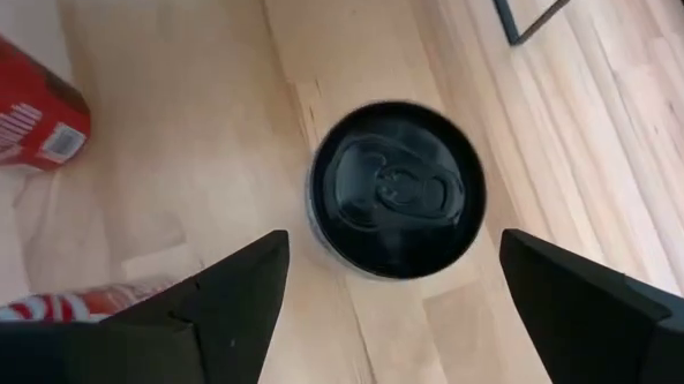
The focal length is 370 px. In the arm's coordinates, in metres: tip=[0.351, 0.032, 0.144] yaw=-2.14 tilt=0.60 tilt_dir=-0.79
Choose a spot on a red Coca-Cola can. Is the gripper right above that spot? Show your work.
Red Coca-Cola can: at (42, 106)
Going straight down, the gripper lands at: (345, 255)
Gap right in the image ≈ -0.166 m
Gap up in the image ≈ 0.074 m
Image right, in the arm's axes = (cos(yaw), sin(yaw)) = (cos(-2.14), sin(-2.14)) = (-0.539, -0.842)
Image up, in the arm's axes = (-sin(yaw), cos(yaw)) = (0.842, -0.539)
Move = gap right * image right + gap up * image up = -0.166 * (-0.539, -0.842) + 0.074 * (0.842, -0.539) = (0.152, 0.100) m
Target = tip + move = (0.351, 0.032) + (0.152, 0.100) = (0.503, 0.132) m
Distance to move = sqrt(0.152^2 + 0.100^2) = 0.182 m
Lined up (within 0.02 m)? 0.182 >= 0.02, so no
